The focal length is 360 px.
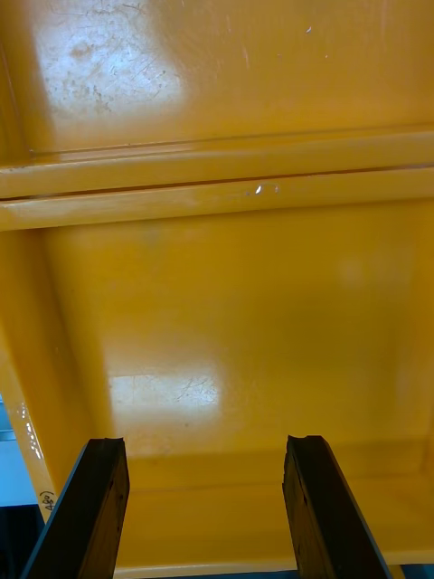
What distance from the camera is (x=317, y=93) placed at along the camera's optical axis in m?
0.22

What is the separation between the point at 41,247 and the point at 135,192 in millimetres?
108

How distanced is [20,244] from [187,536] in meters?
0.27

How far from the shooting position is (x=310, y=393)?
29.9cm

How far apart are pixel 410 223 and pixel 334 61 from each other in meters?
0.12

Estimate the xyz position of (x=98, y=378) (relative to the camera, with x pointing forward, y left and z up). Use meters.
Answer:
(0.294, 0.091, -0.081)

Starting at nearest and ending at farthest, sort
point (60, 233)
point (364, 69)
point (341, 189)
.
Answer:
1. point (341, 189)
2. point (364, 69)
3. point (60, 233)

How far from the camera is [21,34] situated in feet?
0.68

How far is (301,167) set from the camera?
17.5 centimetres

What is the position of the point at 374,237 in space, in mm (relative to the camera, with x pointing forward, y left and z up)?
(252, -119, 31)

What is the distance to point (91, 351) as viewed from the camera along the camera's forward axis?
284 millimetres

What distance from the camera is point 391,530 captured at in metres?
0.30

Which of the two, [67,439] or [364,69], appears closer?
[364,69]

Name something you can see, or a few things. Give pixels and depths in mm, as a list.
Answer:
- yellow bin (235,316): 273 mm

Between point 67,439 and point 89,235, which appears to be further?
point 67,439

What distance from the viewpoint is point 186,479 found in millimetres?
334

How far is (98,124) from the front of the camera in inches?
8.90

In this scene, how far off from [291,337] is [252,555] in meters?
0.18
